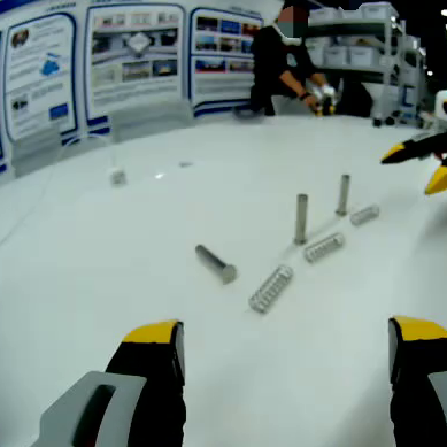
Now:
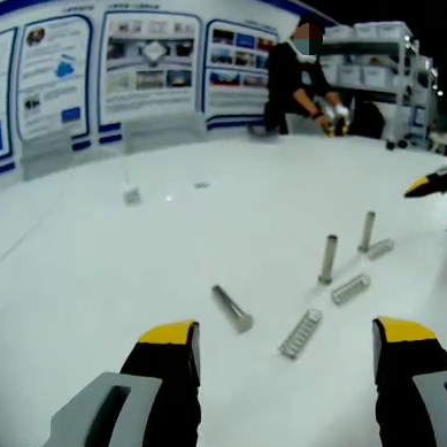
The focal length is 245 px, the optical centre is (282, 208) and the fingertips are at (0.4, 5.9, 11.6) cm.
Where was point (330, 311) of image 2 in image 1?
[302, 269]
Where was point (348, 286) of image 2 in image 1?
[321, 244]
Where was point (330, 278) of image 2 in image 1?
[304, 239]
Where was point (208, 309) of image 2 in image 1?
[193, 268]
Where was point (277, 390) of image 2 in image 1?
[247, 343]
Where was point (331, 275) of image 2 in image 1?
[305, 236]
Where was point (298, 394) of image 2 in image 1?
[268, 348]
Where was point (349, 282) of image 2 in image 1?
[323, 240]
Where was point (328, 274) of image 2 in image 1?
[302, 235]
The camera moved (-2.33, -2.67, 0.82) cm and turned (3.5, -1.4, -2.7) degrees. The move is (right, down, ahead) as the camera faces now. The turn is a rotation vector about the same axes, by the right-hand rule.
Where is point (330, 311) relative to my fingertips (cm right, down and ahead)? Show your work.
Same point in image 1: (302, 269)
Lens distortion: too large to triangulate
Depth by eye ≈ 22.5 cm
Right of the camera ≈ 4.7 cm
Down from the camera ≈ 10.3 cm
From the fingertips = (right, down, depth) - fingertips = (4.7, 10.3, 22.5) - (0.4, 5.9, 11.6) = (4.3, 4.4, 10.9) cm
Between the fingers? no
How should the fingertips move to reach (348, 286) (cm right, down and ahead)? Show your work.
Same point in image 1: (321, 244)
Lens distortion: too large to triangulate
Depth by eye ≈ 25.1 cm
Right of the camera ≈ 7.2 cm
Down from the camera ≈ 8.6 cm
From the fingertips = (right, down, depth) - fingertips = (7.2, 8.6, 25.1) - (0.4, 5.9, 11.6) = (6.8, 2.7, 13.5) cm
Between the fingers? no
